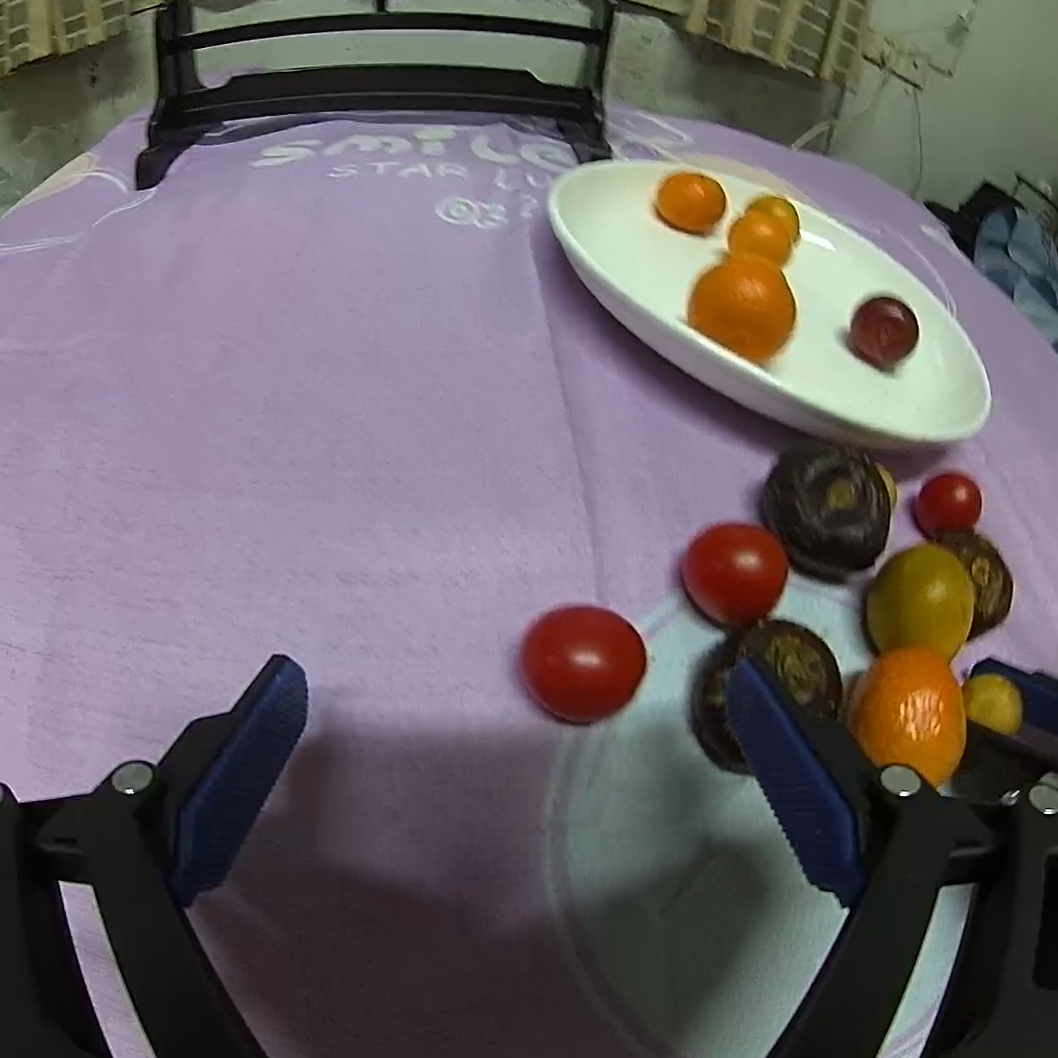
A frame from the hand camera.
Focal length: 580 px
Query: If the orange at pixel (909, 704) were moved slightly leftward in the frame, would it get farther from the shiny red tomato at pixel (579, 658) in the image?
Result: no
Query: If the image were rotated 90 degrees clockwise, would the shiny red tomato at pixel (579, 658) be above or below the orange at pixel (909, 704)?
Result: above
